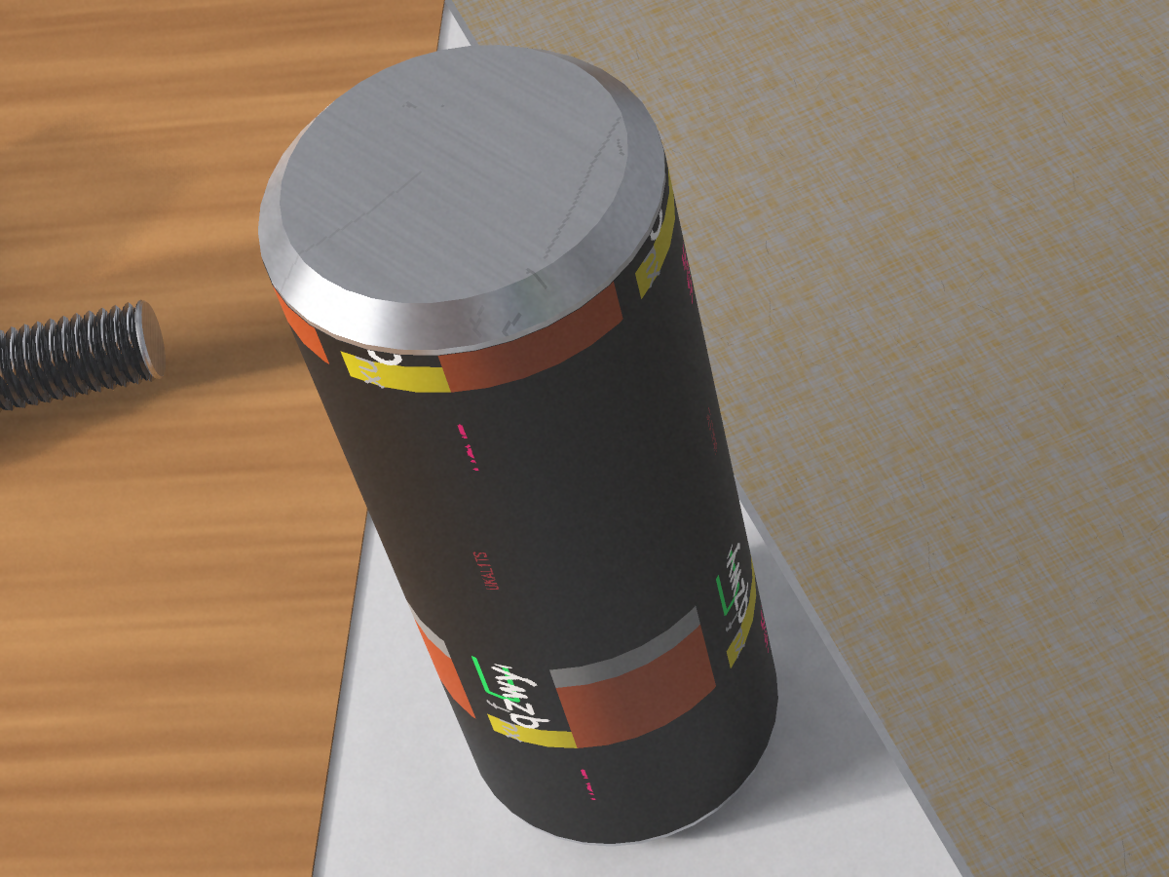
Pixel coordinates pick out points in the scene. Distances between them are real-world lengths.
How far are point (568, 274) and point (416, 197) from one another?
0.024 m

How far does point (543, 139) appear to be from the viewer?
0.960 feet

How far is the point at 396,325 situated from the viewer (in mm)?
280

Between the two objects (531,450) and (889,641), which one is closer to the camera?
(531,450)

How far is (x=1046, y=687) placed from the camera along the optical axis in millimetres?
1470

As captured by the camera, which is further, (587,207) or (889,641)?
(889,641)

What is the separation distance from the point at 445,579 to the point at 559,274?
0.061 m

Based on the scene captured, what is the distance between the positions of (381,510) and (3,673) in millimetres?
135

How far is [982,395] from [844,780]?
1.267 metres

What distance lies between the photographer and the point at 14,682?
42.3cm

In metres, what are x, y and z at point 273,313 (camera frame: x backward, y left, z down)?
(-0.469, 0.063, -0.025)

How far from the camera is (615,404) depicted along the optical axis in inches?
11.66

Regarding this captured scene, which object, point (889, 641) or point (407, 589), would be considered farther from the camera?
point (889, 641)

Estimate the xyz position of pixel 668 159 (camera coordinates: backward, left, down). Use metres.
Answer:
(-1.821, -0.066, -0.219)

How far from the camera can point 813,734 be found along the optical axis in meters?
0.387

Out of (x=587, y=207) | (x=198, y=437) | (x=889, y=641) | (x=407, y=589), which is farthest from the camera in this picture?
(x=889, y=641)

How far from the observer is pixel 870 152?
1.786 m

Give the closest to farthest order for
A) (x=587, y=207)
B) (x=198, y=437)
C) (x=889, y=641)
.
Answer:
1. (x=587, y=207)
2. (x=198, y=437)
3. (x=889, y=641)

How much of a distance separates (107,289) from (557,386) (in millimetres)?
217

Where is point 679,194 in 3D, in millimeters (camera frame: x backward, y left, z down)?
(-1795, -74, -189)

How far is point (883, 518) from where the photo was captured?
1573 millimetres

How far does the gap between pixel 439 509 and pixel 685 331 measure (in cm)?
4.0

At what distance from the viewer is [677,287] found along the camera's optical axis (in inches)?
11.79
